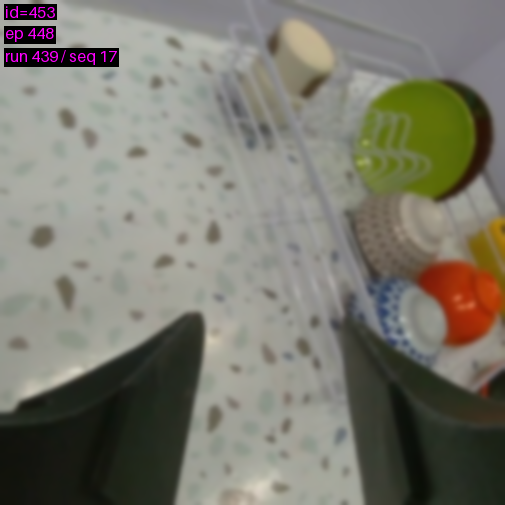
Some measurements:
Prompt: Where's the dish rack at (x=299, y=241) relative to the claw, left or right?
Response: Easy: right.

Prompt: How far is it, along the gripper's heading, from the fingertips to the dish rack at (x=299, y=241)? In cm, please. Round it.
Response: The dish rack at (x=299, y=241) is 22 centimetres ahead.

